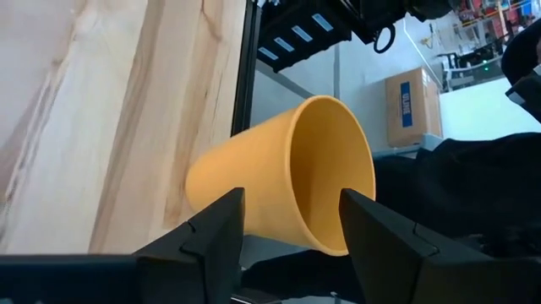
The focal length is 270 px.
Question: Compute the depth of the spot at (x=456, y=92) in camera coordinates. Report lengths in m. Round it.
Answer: approximately 2.99 m

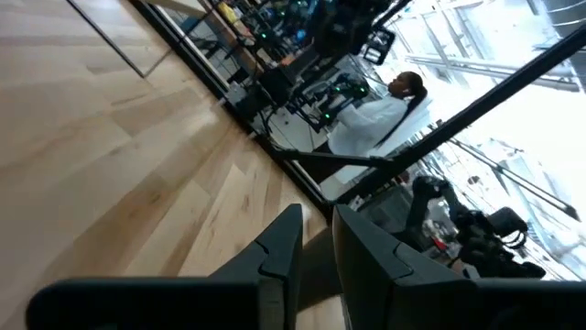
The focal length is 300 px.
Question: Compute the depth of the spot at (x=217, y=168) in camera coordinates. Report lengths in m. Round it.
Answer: approximately 0.50 m

